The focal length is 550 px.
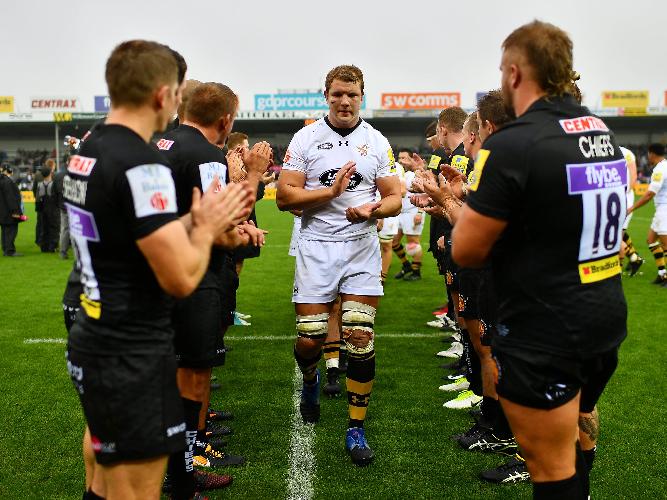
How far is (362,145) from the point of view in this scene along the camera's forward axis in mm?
4173

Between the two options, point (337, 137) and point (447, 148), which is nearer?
point (337, 137)

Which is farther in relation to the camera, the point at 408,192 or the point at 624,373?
the point at 408,192

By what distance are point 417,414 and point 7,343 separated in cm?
504

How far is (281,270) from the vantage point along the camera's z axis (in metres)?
12.2

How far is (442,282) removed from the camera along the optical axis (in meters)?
10.7

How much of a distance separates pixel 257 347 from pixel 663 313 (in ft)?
19.5

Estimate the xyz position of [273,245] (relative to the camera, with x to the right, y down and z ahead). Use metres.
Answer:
(-1.73, -0.13, 15.75)

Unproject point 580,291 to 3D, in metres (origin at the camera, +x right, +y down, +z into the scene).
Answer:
(0.92, 0.16, 2.04)

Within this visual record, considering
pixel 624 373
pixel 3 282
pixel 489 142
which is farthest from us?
pixel 3 282

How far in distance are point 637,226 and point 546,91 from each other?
64.9 feet

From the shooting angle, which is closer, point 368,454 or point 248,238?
point 248,238

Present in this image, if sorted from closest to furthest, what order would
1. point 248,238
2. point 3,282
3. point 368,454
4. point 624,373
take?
point 248,238, point 368,454, point 624,373, point 3,282

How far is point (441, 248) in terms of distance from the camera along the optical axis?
19.2 ft

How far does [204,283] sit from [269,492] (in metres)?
1.38

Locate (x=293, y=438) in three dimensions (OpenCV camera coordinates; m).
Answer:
(-0.30, 1.41, 4.08)

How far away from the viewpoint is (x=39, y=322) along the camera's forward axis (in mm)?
7636

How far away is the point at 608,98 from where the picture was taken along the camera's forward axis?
170 feet

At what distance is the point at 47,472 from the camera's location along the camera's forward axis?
353 centimetres

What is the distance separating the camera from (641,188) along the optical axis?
33757mm

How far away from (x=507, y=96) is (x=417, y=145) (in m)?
53.6

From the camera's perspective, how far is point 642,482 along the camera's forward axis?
134 inches

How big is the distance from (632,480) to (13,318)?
779cm
